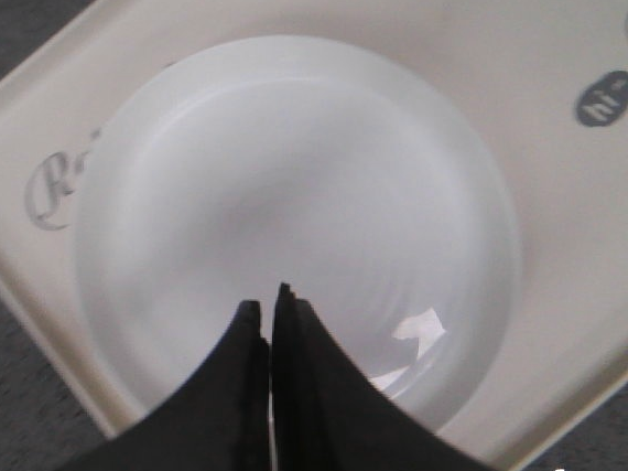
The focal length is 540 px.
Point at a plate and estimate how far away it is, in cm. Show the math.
Location: (295, 160)
Opposite edges: (75, 216), (518, 240)
Apparent span = √((518 - 75)² + (240 - 216)²) = 444 px
True span ≈ 18.0 cm
Depth = focal length · true span / apparent span = 540 · 18.0 / 444 = 21.9 cm
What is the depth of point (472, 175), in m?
0.22
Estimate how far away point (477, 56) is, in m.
0.24
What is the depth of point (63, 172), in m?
0.25
